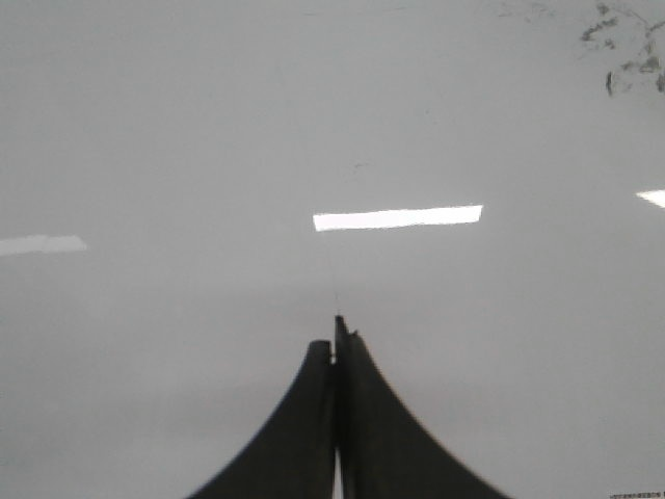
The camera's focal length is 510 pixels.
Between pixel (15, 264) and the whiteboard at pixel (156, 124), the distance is 5.1 in.
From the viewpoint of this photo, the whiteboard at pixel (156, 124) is 13.1 in away.
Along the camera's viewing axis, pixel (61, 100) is 13.3 in out.
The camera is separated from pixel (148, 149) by 13.1 in.
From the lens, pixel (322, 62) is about 12.9 in away.
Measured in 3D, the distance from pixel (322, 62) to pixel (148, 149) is 4.9 in.
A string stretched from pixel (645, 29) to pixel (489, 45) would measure 3.8 in.
